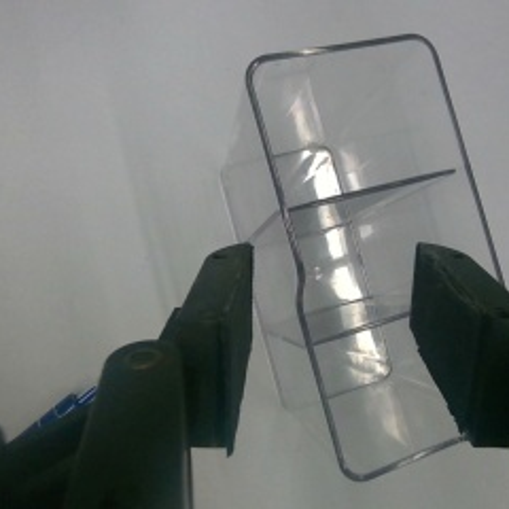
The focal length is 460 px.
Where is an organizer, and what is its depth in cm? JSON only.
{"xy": [346, 179], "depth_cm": 24.1}
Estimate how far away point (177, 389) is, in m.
0.063
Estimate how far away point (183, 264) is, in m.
0.218
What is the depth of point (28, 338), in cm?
20.0
